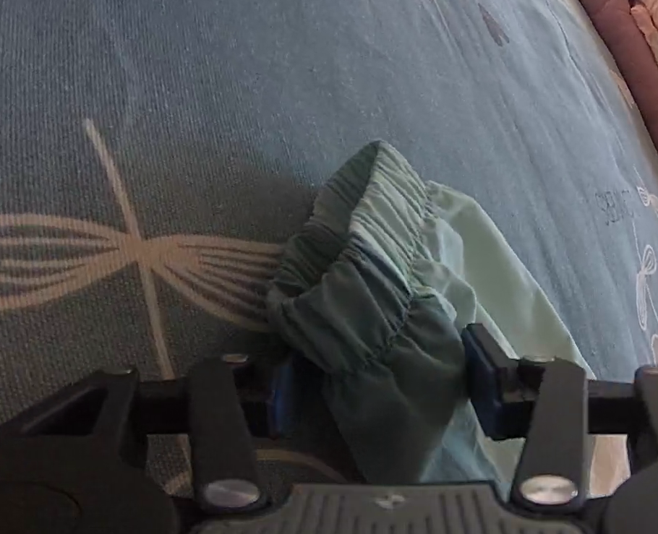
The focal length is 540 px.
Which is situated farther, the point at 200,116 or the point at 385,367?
the point at 200,116

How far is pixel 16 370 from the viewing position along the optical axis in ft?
0.352

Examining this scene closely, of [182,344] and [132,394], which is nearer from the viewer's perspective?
[132,394]

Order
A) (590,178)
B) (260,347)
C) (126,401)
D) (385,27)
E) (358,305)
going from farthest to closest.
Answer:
(590,178) > (385,27) > (260,347) > (358,305) > (126,401)

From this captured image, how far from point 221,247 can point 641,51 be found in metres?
0.942

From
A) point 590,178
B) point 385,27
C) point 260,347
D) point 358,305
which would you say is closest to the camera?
point 358,305

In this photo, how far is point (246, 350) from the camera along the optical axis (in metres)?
0.150

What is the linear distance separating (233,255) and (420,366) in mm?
64

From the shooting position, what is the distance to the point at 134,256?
136 millimetres

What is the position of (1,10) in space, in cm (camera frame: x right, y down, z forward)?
(-9.8, -6.9, 12.1)

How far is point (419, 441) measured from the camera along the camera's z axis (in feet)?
0.428

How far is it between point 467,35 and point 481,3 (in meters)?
0.069

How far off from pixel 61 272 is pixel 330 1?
0.589 feet

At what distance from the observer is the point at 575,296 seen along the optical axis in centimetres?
30.1

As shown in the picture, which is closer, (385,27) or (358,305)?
(358,305)

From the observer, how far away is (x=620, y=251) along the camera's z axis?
39.4 cm

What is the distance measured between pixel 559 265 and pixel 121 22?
264 mm

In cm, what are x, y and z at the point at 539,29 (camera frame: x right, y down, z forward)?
(20.7, -23.4, 46.9)

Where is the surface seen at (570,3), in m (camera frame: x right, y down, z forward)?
(0.383, -0.418, 0.724)

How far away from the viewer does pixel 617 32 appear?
31.84 inches

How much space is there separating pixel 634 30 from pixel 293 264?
953mm

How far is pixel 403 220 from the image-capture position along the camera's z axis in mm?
141

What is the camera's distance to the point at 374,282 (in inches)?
4.98
